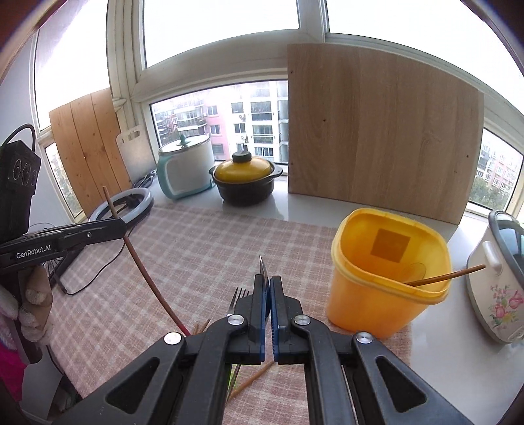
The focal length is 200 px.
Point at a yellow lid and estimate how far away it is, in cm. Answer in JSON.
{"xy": [244, 168], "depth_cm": 47.8}
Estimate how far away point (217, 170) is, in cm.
50.3
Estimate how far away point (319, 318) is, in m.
0.273
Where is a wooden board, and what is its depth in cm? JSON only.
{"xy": [386, 130], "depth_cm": 37.4}
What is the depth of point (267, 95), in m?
0.530
